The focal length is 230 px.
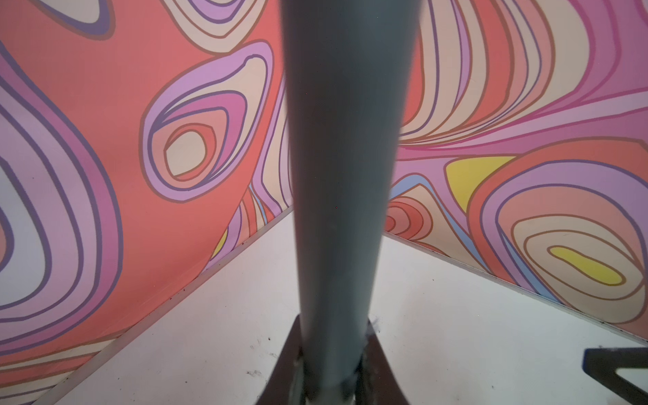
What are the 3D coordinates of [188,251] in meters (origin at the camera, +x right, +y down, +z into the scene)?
(-0.218, 0.073, 0.375)

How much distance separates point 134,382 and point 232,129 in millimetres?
331

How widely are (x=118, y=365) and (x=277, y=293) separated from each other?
7.73 inches

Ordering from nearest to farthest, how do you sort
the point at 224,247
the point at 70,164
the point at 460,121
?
the point at 70,164
the point at 460,121
the point at 224,247

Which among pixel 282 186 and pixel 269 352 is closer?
pixel 269 352

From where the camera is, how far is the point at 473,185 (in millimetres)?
397

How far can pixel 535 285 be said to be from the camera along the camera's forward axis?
41.4cm

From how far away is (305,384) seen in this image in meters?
0.073

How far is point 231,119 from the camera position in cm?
37.3

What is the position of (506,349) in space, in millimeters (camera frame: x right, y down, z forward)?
(235, 178, 295)

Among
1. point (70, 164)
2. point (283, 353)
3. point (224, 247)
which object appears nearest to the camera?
point (283, 353)

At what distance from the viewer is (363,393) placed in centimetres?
7.2

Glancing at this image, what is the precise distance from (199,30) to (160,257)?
0.298m

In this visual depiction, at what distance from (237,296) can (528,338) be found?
1.348 ft

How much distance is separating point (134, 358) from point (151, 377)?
0.121ft

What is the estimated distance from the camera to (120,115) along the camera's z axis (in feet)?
0.850

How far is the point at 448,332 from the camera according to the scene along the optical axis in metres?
0.313

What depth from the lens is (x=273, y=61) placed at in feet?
1.327

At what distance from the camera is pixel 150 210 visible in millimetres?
312

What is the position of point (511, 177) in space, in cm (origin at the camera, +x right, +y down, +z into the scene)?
(29.9, -3.8, 36.2)

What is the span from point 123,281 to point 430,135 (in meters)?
0.508

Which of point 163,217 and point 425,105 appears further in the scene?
point 425,105

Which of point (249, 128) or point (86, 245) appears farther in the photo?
point (249, 128)
